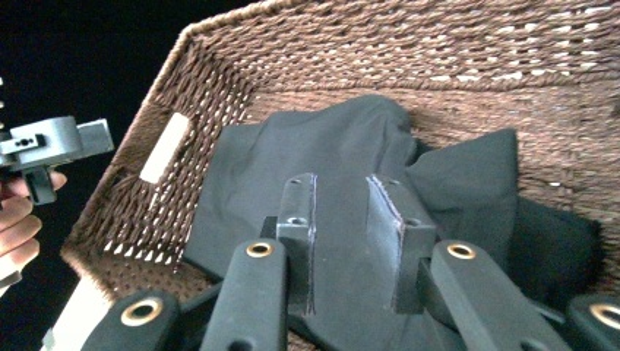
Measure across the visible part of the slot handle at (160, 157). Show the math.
True size ~ 8.5 cm
Endpoints: (146, 182), (184, 116)
Size in the image = sqrt((184 - 146)**2 + (182 - 116)**2) = 76 px
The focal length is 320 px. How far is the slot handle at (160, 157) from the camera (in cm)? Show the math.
Distance = focal length * true size / size in the image = 320 * 8.5 / 76 = 35.8 cm
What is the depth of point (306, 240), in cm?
7.7
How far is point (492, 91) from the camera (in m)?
0.24
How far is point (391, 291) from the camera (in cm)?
8.3
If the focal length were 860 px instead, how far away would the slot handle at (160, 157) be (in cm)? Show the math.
Distance = focal length * true size / size in the image = 860 * 8.5 / 76 = 96.2 cm
